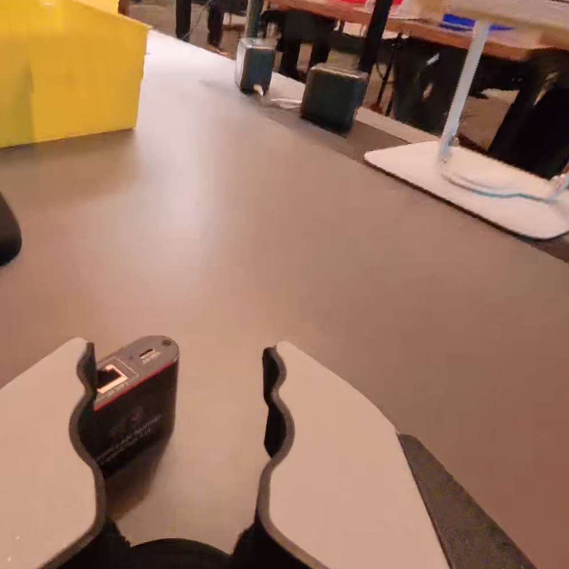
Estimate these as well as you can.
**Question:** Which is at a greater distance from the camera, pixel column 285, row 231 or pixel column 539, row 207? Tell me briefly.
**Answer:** Pixel column 539, row 207 is the more distant one.

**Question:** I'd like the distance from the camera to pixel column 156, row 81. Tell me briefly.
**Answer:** Roughly 778 mm from the viewpoint.

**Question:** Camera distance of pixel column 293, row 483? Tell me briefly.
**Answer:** That's 78 mm.

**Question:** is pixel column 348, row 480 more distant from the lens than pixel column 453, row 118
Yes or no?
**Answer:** No

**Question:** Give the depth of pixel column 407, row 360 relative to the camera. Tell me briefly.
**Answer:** Depth: 317 mm.

